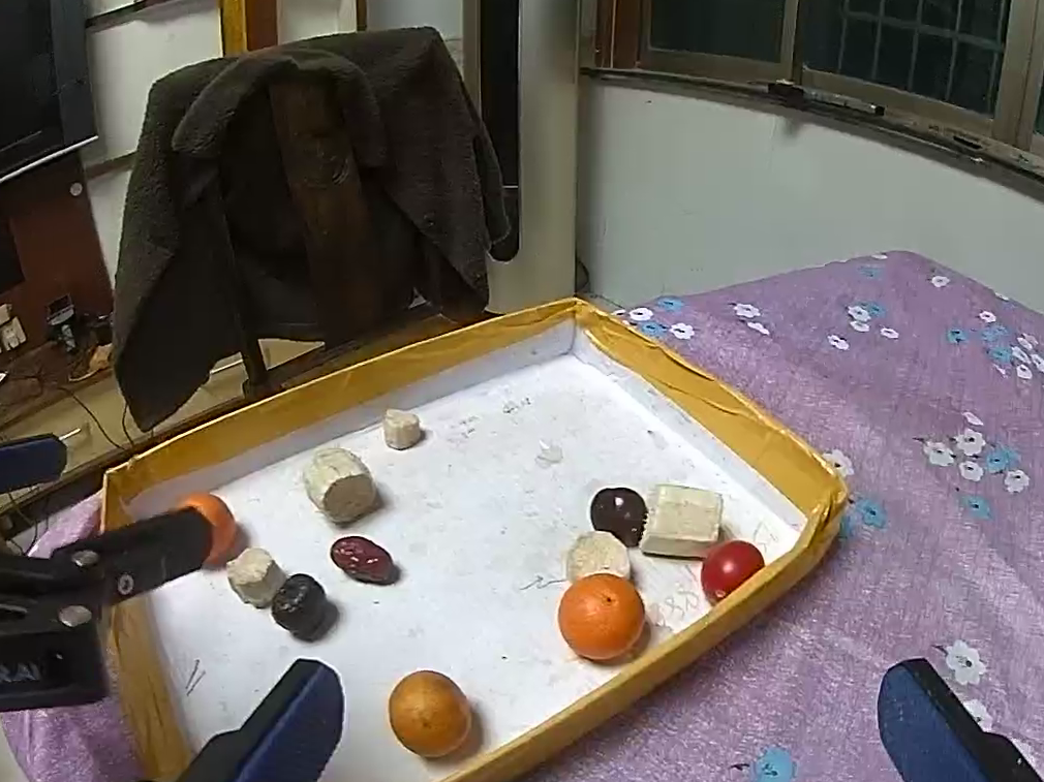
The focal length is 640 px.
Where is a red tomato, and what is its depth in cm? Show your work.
Pixel: (733, 568)
Edge pixels: (702, 586), (755, 545)
Size in the image = sqrt((755 - 702)^2 + (586 - 545)^2) = 67 px
Real size: about 2.9 cm
Distance from the camera = focal length * real size / size in the image = 640 * 2.9 / 67 = 27.7 cm
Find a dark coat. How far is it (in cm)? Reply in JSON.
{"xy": [305, 144], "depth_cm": 78.0}
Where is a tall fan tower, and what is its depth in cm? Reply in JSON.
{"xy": [524, 53], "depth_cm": 148.8}
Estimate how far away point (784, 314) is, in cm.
51.4
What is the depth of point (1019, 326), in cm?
53.7
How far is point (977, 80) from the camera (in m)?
1.097
